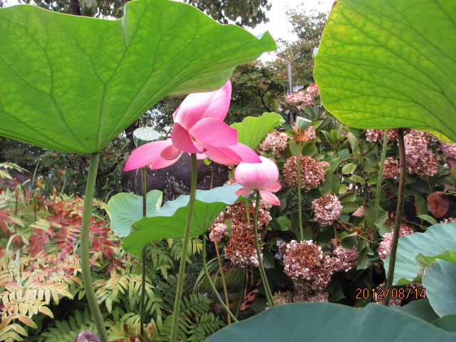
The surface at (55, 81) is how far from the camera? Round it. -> 70 cm.
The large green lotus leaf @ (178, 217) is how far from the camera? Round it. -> 102 cm.
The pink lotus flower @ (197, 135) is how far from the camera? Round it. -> 82 cm.
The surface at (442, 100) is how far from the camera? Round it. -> 78 cm.
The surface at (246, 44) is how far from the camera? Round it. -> 73 cm.
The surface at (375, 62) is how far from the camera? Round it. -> 78 cm.
